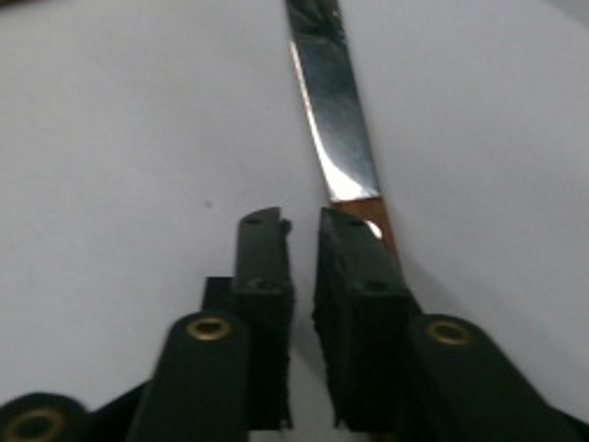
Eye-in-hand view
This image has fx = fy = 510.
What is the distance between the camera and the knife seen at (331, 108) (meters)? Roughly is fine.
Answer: About 0.14 m.
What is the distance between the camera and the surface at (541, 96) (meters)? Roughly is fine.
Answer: About 0.14 m.
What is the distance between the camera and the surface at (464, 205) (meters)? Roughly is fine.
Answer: About 0.13 m.
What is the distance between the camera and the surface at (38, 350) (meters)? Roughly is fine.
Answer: About 0.11 m.
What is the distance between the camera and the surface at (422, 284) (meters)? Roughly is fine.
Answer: About 0.12 m.
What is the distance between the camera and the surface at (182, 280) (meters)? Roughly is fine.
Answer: About 0.12 m.
